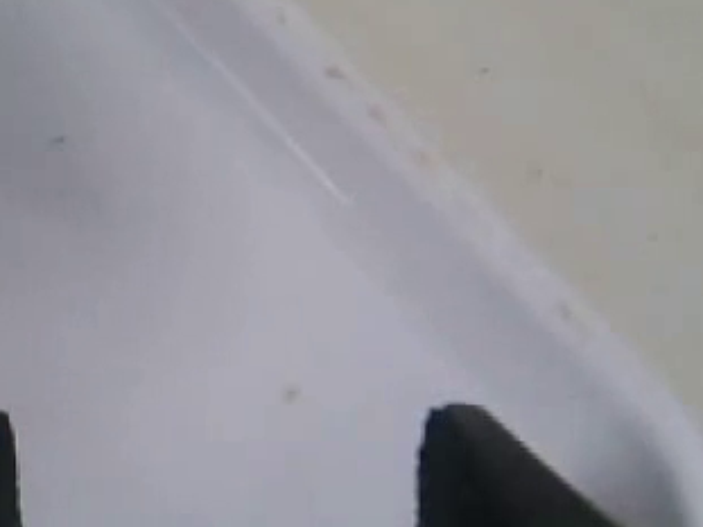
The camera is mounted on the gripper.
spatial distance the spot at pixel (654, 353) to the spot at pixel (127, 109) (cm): 9.2
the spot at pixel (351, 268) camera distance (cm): 17.6
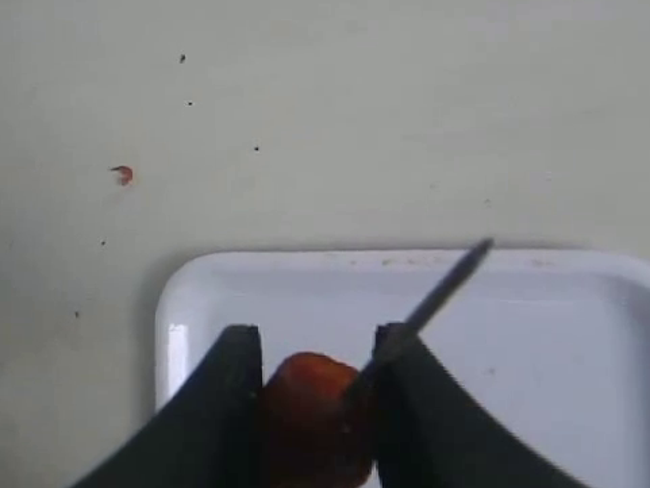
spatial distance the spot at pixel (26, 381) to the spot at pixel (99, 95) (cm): 13.9
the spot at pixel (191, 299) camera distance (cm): 27.4
